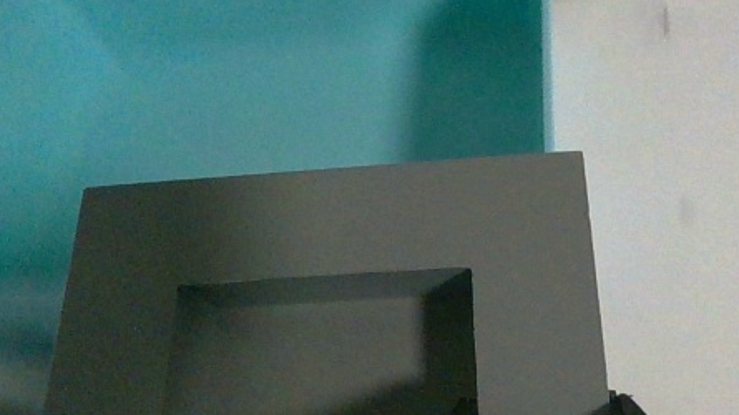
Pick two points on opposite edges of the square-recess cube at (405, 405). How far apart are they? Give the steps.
Physical size ≈ 8.7 cm
Endpoints: (47, 405), (605, 405)
Size in pixels = 605 − 47 = 558 px
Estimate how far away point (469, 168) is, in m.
0.112
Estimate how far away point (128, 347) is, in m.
0.106
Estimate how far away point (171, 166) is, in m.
0.407
